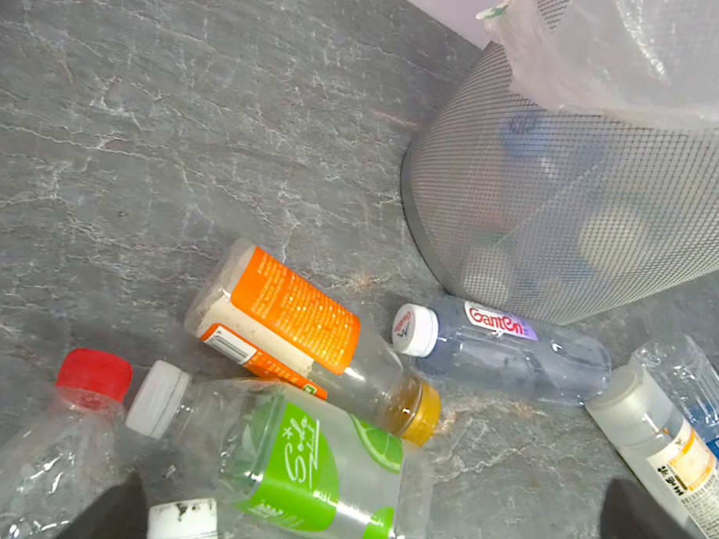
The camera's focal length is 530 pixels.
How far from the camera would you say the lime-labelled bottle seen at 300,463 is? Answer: It's roughly 25.5 cm from the lens.
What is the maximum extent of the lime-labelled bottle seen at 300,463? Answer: It comes to about 16.1 cm.
